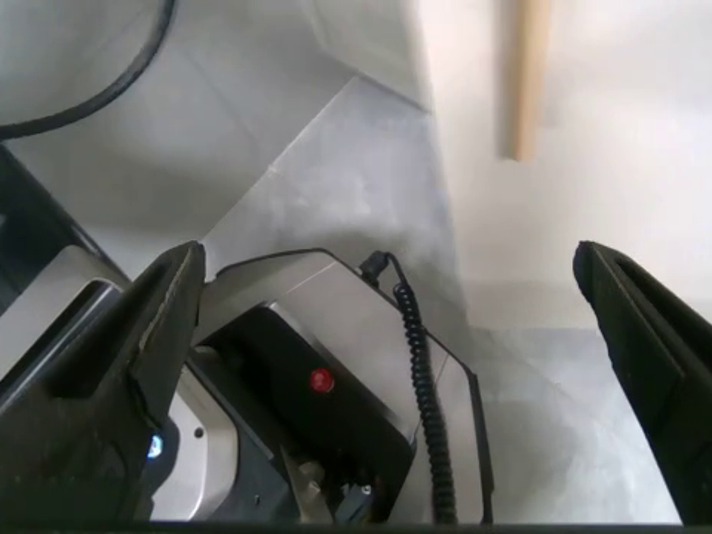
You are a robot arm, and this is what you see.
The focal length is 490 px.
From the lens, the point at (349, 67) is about 926 millimetres away.
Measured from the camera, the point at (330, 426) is 622 millimetres away.
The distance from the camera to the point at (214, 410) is 429 millimetres.
